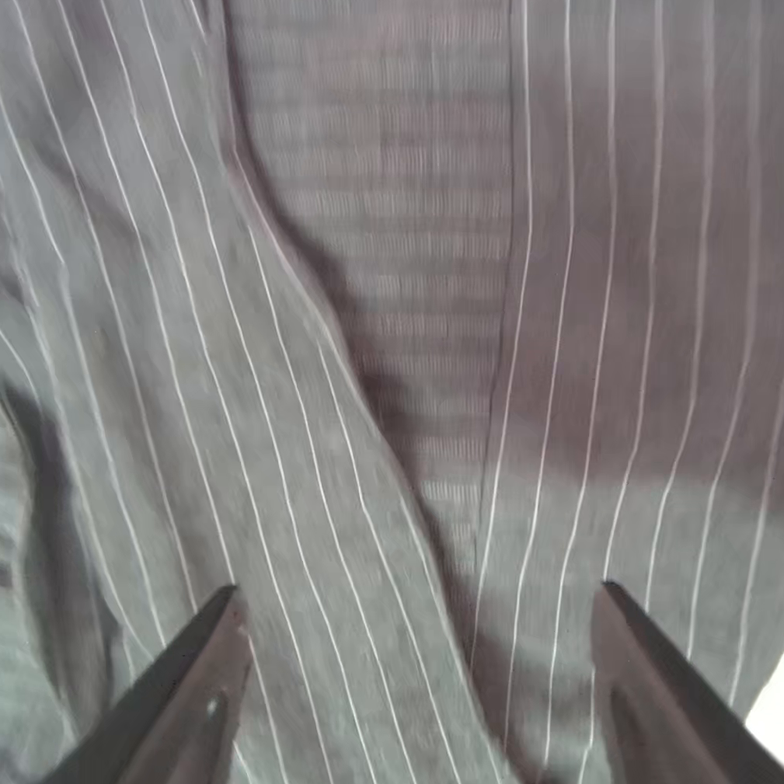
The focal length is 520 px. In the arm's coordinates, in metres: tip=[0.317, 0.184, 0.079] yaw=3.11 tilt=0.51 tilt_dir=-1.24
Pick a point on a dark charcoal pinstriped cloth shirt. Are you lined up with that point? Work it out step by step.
Dark charcoal pinstriped cloth shirt: pixel (414, 248)
Going straight down, the gripper lands at: (456, 494)
Gap right in the picture ≈ -0.012 m
Gap up in the picture ≈ 0.072 m
Picture right, in the arm's axes = (cos(yaw), sin(yaw)) = (cos(3.11), sin(3.11)) = (-1.000, 0.032)
Picture up, in the arm's axes = (-sin(yaw), cos(yaw)) = (-0.032, -1.000)
Move = gap right · picture right + gap up · picture up = -0.012 · (-1.000, 0.032) + 0.072 · (-0.032, -1.000) = (0.010, -0.072) m
New position = tip + move = (0.317, 0.184) + (0.010, -0.072) = (0.327, 0.112) m
Distance to move = √(0.010² + (-0.072)²) = 0.073 m
Lined up (within 0.02 m)? 0.073 ≥ 0.02, so no
